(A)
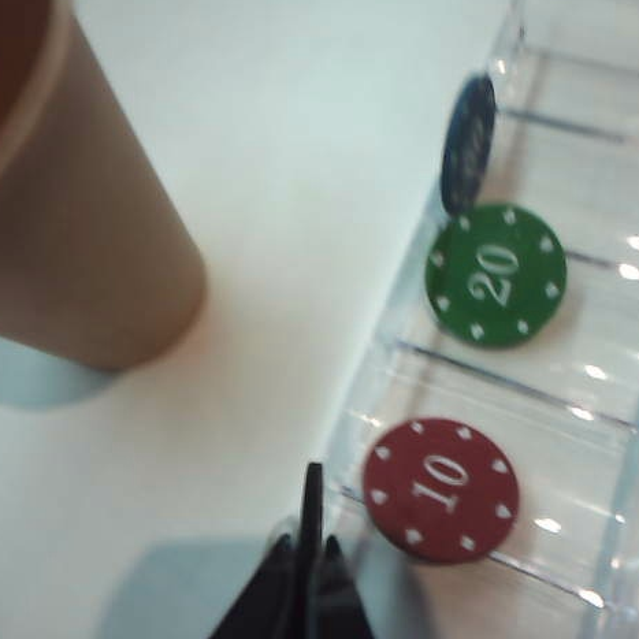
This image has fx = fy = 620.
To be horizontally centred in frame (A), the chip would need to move left.
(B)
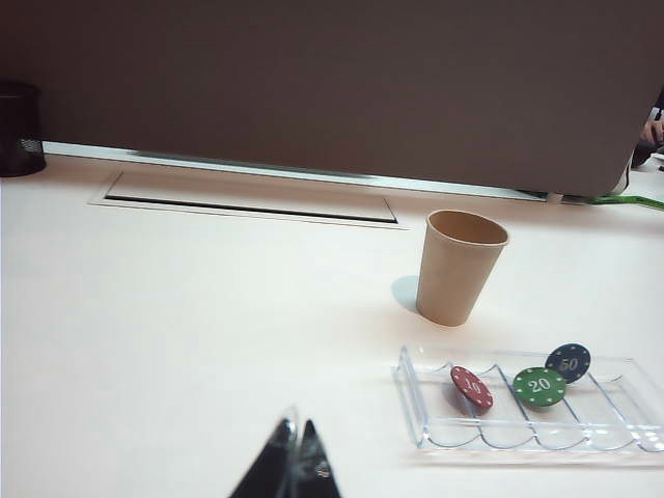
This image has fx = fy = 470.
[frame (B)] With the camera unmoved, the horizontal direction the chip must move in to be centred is left.
